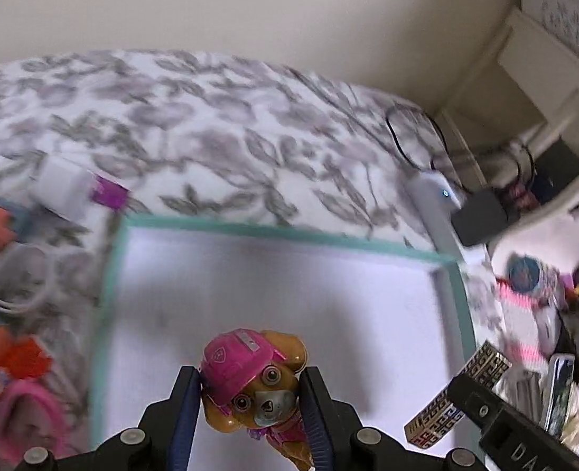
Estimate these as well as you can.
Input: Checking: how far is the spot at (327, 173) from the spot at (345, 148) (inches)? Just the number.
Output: 2.2
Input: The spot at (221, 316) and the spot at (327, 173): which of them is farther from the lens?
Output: spot at (327, 173)
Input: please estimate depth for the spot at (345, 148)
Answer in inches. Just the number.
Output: 14.3
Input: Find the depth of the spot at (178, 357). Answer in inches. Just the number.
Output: 7.5
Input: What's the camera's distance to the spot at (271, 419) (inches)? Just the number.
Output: 3.8
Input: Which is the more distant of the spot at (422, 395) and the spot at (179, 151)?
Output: spot at (179, 151)
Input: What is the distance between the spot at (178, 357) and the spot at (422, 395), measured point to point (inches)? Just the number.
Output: 7.9
